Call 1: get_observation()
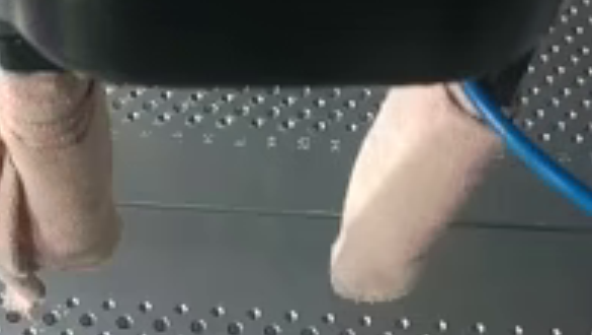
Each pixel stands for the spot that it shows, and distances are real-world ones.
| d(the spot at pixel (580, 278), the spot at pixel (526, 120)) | 4.7 inches |
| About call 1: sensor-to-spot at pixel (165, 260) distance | 20.3 inches |
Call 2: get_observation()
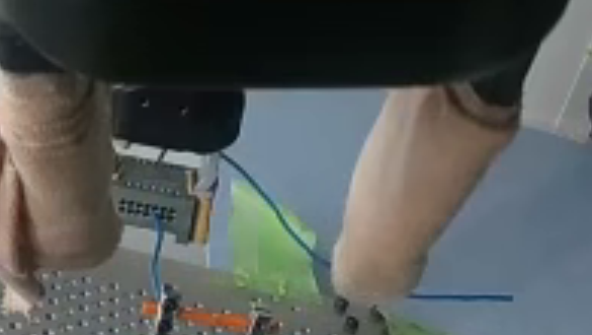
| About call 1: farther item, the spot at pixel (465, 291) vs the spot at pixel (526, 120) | the spot at pixel (526, 120) |
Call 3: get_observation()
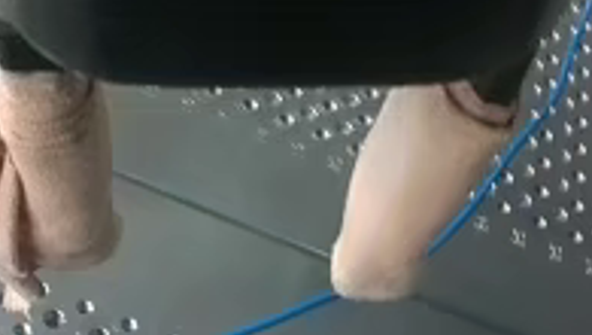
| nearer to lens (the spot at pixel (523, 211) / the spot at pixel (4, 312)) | the spot at pixel (4, 312) |
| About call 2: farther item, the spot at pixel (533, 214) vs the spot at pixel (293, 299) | the spot at pixel (533, 214) |
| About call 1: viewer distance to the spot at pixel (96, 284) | 19.7 inches |
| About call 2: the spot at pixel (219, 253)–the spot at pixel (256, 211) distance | 2.2 inches |
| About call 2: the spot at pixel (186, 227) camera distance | 18.4 inches |
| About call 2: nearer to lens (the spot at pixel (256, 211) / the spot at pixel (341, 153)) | the spot at pixel (256, 211) |
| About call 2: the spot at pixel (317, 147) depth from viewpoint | 40.5 inches |
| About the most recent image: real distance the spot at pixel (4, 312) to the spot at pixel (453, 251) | 8.6 inches |
